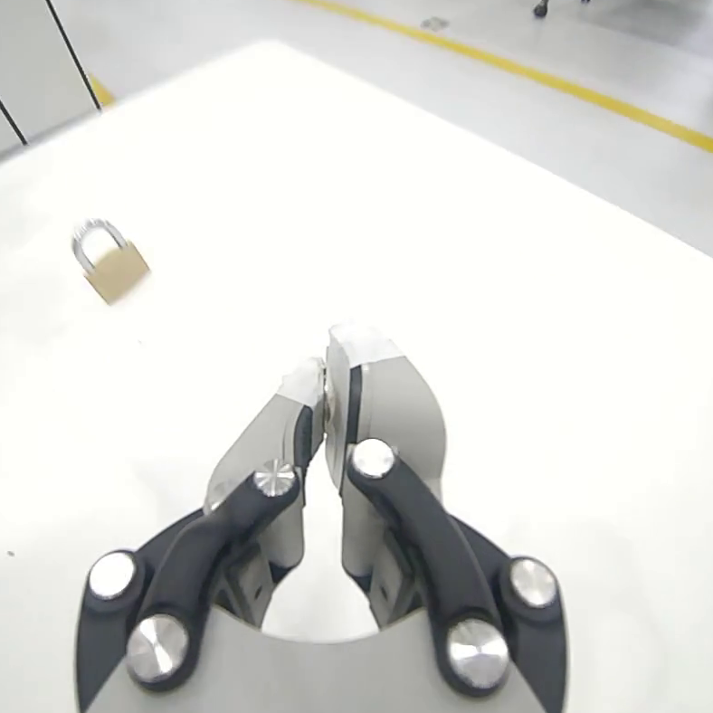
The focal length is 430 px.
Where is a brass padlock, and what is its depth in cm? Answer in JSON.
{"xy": [119, 269], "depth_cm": 34.1}
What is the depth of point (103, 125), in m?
0.53
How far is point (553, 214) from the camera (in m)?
0.33
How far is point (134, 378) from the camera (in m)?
0.30
